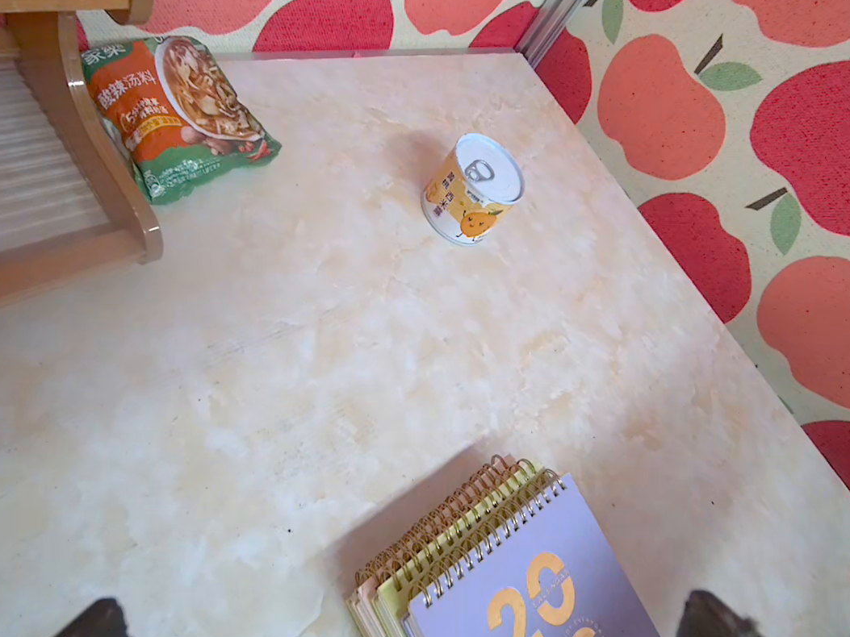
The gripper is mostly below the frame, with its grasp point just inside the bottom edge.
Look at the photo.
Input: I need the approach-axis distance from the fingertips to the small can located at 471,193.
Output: roughly 39.7 centimeters
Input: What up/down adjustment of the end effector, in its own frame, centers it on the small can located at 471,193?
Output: 3.7 centimeters down
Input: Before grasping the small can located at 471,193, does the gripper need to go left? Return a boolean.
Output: false
